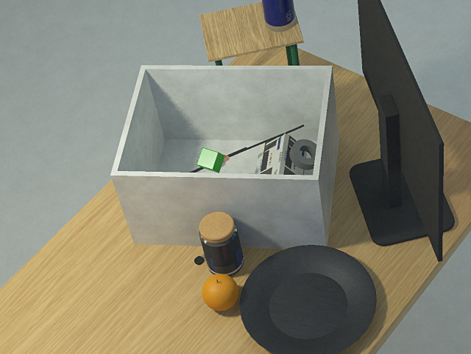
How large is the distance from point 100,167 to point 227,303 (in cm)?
144.6

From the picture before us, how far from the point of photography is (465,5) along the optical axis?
3.68 meters

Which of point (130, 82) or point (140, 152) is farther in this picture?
point (130, 82)

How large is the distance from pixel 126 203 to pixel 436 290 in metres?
1.15

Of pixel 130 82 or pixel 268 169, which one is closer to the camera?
pixel 268 169

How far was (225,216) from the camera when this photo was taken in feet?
6.86

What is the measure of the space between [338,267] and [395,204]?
0.611 feet

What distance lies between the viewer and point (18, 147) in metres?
3.54

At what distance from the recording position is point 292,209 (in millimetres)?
2078

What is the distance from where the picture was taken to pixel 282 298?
82.69 inches

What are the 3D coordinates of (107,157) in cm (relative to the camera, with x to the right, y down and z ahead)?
(-40.7, -6.2, 345.2)

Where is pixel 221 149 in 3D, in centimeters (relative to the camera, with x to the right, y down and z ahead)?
(-3.1, -6.0, 237.6)

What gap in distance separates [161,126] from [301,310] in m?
0.56

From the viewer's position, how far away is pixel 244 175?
203.0 centimetres

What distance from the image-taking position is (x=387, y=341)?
2878mm

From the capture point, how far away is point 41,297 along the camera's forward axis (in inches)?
86.07

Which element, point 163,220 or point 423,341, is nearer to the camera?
point 163,220

